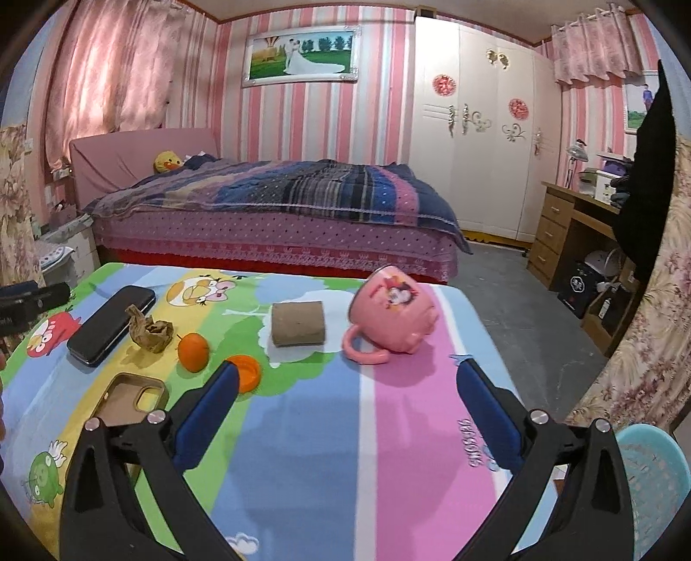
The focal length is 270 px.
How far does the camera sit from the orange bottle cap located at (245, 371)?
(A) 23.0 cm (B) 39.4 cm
(A)
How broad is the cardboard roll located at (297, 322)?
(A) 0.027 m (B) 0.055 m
(B)
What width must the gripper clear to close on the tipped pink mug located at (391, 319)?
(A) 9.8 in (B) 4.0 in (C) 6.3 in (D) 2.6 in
(B)
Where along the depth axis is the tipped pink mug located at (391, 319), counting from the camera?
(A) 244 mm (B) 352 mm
(A)
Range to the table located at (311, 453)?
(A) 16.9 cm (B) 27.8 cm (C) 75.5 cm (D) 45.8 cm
(A)
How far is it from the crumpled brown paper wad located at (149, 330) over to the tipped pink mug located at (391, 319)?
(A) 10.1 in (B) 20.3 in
(A)
